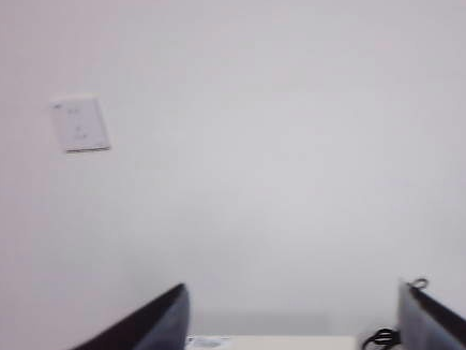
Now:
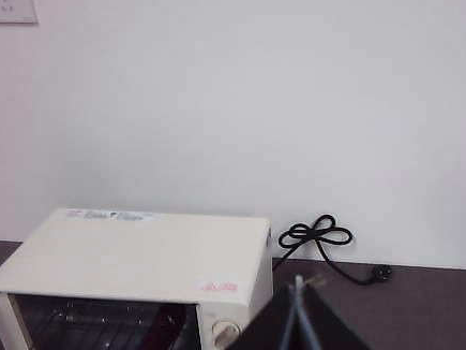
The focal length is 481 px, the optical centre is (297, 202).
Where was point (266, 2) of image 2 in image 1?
[333, 108]
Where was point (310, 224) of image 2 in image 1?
[394, 328]
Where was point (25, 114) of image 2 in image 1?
[99, 233]
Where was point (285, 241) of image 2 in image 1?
[369, 348]
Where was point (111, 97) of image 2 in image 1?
[182, 211]
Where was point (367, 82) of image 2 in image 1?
[447, 175]
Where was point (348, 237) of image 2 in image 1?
hidden
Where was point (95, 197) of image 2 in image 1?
hidden
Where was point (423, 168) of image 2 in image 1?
out of view
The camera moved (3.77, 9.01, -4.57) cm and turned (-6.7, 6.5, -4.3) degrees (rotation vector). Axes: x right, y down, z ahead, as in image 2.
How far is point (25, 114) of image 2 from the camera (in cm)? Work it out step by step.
In image 1: (99, 233)
Lens distortion: small
Without the rotation = (99, 233) rotated by (6.7, -6.5, 4.3) degrees = (32, 159)
Parallax in y = 159 - 114 = 45 px
Pixels from centre = 159 - 202 = -43 px
Depth = (focal length * move down - pixels from centre * move ahead) / parallax = (481 * 9.01 - (-43) * (-4.57)) / 45 = (4333.81 - 196.51) / 45 = 4137.3 / 45 = 91.9 cm
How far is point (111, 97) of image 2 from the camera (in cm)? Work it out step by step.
In image 1: (182, 211)
Lens distortion: small
Without the rotation = (182, 211) rotated by (6.7, -6.5, 4.3) degrees = (123, 143)
Parallax in y = 143 - 97 = 46 px
Pixels from centre = 143 - 202 = -59 px
Depth = (focal length * move down - pixels from centre * move ahead) / parallax = (481 * 9.01 - (-59) * (-4.57)) / 46 = (4333.81 - 269.63) / 46 = 4064.18 / 46 = 88.4 cm
